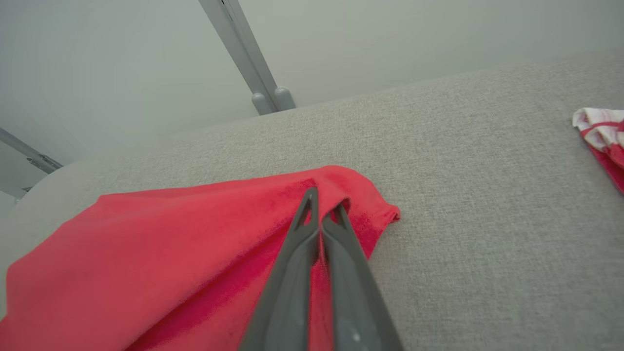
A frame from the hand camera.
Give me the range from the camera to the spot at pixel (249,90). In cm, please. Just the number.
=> 61.7
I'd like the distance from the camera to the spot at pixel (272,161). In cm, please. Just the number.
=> 25.6
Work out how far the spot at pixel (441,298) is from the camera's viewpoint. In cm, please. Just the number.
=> 14.0
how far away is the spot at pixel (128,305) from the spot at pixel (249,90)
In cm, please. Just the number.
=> 55.3
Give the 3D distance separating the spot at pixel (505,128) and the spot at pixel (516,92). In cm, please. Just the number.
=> 5.7
